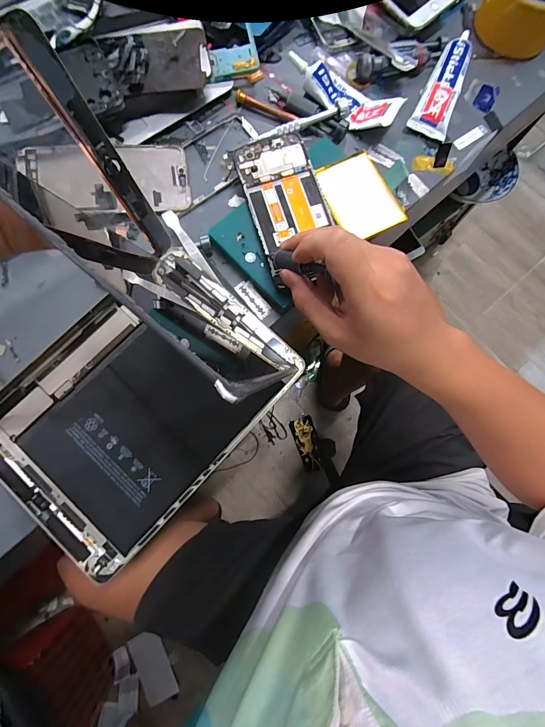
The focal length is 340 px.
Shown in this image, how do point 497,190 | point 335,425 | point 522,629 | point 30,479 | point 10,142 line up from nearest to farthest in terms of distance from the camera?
1. point 522,629
2. point 30,479
3. point 10,142
4. point 497,190
5. point 335,425

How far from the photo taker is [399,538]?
29.0 cm

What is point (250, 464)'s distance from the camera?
0.98 m

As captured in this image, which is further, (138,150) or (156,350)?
(138,150)

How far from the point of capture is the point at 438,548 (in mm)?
257

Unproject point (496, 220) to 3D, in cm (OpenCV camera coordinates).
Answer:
(78.1, -49.7, 117.5)

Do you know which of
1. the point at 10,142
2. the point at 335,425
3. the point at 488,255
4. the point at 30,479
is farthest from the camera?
the point at 488,255

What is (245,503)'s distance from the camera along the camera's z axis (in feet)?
3.13

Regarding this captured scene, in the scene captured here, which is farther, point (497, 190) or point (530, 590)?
point (497, 190)

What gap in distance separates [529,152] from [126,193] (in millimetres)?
1634

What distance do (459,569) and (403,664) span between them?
0.235 ft

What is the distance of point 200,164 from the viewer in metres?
0.36

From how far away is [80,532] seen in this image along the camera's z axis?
0.26m

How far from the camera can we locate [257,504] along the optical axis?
0.96m

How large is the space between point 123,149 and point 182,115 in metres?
0.07

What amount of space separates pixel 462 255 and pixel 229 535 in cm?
114.3

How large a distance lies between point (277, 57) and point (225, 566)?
65.3 centimetres

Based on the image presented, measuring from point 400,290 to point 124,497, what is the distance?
264 millimetres

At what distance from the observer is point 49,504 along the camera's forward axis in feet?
0.88

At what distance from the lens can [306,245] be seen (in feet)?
0.78

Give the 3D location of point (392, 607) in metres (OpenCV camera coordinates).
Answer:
(0.081, 0.163, 0.226)

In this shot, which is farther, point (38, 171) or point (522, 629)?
point (38, 171)

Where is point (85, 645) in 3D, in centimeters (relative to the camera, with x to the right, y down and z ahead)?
(-43.6, 65.5, 78.5)
